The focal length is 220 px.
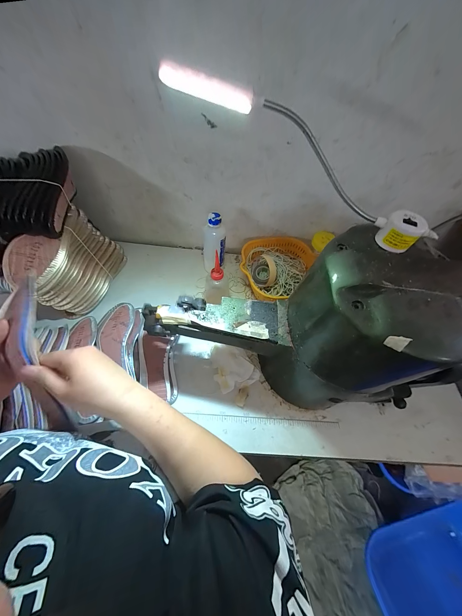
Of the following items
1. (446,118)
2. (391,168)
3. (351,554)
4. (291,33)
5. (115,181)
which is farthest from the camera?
(351,554)

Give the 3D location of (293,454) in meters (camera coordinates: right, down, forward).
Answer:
(0.124, 0.290, 0.426)

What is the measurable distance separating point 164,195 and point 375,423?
0.723 m

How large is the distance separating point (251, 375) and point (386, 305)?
32.8cm

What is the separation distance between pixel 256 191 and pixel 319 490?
4.152 feet

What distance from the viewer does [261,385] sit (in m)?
0.488

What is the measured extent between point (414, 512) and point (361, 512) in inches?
7.89

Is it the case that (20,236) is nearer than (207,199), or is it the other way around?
(20,236)

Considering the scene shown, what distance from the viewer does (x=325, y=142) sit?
0.419m

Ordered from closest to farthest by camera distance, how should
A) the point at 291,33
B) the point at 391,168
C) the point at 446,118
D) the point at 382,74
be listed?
the point at 291,33
the point at 382,74
the point at 446,118
the point at 391,168

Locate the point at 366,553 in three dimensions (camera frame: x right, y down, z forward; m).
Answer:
(0.530, 0.963, 0.843)

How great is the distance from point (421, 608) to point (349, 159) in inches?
64.15

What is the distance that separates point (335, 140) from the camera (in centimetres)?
41.4

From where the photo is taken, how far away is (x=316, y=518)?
0.944m

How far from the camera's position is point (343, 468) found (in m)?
1.030

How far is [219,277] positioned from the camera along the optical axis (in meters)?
0.496

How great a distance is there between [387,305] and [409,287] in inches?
1.36

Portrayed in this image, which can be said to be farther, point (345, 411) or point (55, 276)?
point (345, 411)

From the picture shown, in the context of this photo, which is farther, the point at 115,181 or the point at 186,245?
the point at 186,245

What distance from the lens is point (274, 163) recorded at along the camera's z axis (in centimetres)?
45.9

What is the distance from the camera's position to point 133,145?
448 millimetres

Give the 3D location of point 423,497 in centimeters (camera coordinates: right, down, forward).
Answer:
(79.4, 78.2, 88.6)

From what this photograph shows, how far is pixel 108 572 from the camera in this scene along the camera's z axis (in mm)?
132
